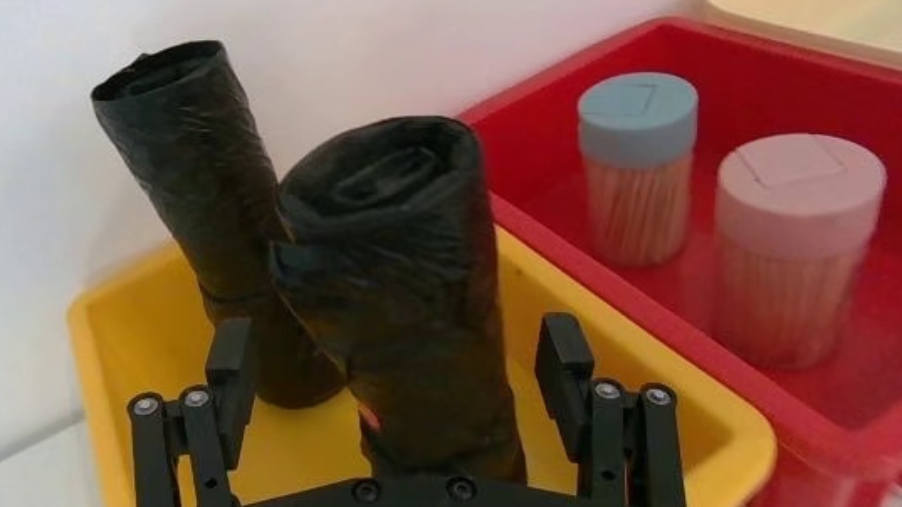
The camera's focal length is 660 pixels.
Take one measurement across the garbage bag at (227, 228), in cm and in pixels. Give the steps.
Actual span ≈ 16.9 cm
Endpoints: (148, 56), (309, 404)
Apparent span = √((309 - 148)² + (404 - 56)²) = 383 px
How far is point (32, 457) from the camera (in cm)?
34.9
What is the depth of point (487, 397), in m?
0.185
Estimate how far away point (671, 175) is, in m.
0.304
